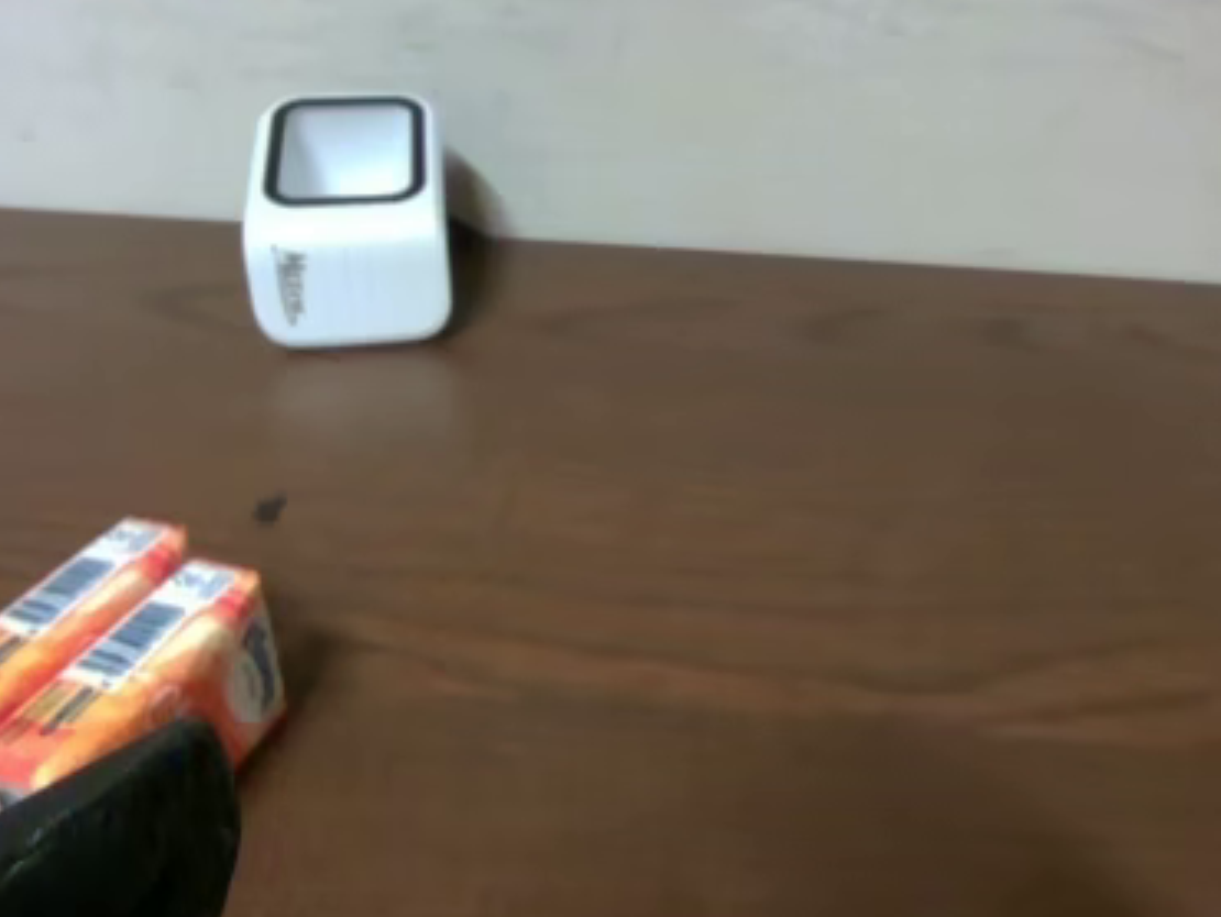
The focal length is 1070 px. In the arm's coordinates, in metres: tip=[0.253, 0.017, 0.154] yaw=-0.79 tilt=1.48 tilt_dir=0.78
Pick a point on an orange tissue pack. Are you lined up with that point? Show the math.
Orange tissue pack: at (179, 664)
Spot straight below the gripper: below the image
Error right in the image ≈ -0.138 m
Error up in the image ≈ 0.128 m
Image right, in the arm's axes = (cos(yaw), sin(yaw)) = (cos(-0.79), sin(-0.79)) = (0.704, -0.710)
Image up, in the arm's axes = (-sin(yaw), cos(yaw)) = (0.710, 0.704)
Move = error right × image right + error up × image up = -0.138 × (0.704, -0.710) + 0.128 × (0.710, 0.704) = (-0.006, 0.188) m
New position = tip + move = (0.253, 0.017) + (-0.006, 0.188) = (0.247, 0.205) m
Distance to move = √((-0.006)² + 0.188²) = 0.188 m
Lined up (within 0.02 m)? 0.188 ≥ 0.02, so no
